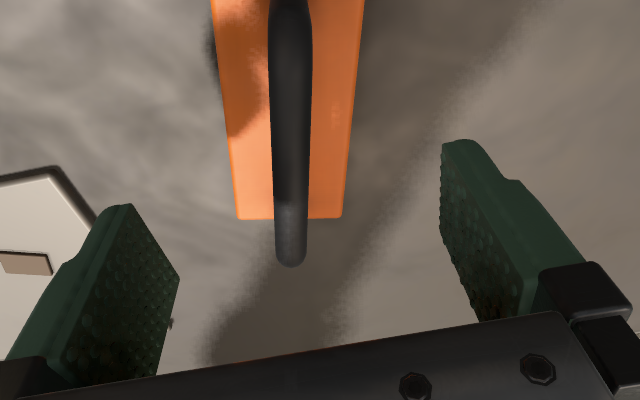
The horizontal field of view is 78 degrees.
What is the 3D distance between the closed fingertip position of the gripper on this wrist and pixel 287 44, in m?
0.054

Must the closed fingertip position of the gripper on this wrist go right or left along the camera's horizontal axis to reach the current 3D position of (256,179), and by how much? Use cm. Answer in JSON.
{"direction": "left", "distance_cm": 2.5}

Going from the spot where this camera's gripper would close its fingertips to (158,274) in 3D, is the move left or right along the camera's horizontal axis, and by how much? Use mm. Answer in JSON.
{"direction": "left", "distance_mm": 45}

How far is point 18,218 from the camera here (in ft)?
0.711

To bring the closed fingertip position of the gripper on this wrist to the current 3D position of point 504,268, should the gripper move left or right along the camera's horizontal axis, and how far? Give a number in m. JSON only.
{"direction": "right", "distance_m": 0.047}

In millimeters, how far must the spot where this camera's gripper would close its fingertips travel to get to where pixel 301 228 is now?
29

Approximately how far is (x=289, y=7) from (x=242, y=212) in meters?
0.123

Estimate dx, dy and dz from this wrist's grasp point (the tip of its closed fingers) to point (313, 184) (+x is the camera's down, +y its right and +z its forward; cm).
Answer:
(-1.4, 0.4, 7.8)

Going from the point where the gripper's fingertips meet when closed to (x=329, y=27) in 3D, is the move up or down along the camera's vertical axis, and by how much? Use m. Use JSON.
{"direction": "up", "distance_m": 0.075}

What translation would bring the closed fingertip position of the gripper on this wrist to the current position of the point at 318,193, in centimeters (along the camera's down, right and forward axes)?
(-0.9, 0.7, 8.2)

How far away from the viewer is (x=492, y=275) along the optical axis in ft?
0.300

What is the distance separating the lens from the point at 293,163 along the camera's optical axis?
13.7 cm

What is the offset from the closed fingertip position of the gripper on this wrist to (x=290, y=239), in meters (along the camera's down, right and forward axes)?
(0.010, -0.004, 0.030)

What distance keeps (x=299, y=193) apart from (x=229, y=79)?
0.063 metres

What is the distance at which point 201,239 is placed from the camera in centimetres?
24.8

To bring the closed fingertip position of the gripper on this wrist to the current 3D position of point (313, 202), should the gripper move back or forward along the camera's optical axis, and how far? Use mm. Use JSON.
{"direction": "forward", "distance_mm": 86}

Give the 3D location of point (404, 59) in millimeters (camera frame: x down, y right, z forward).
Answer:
(-65, 39, 184)

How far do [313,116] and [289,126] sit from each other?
58 mm

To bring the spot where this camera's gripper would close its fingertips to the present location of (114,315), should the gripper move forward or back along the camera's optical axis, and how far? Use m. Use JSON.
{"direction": "back", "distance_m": 0.028}

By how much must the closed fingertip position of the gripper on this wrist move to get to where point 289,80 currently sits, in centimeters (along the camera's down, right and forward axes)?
(-4.2, -0.1, -1.3)
